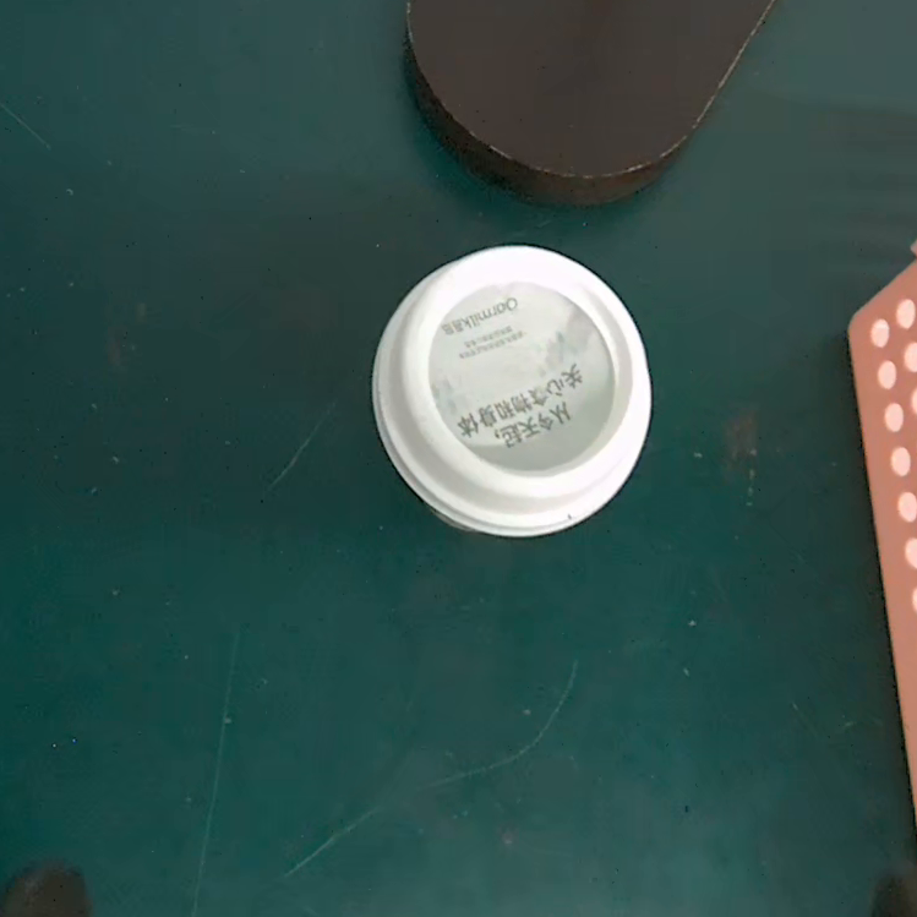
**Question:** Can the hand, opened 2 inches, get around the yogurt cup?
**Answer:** No

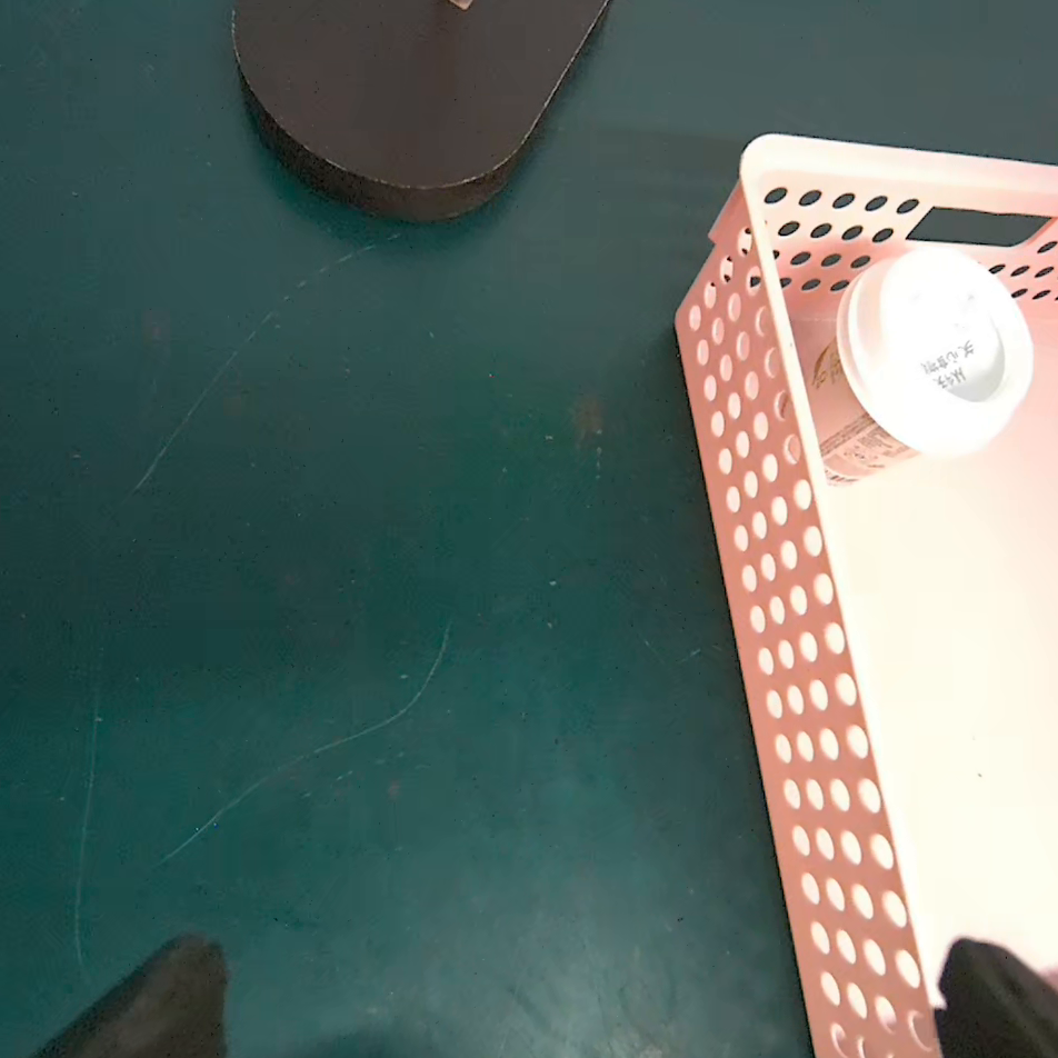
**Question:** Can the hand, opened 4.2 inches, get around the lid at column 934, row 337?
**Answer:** Yes

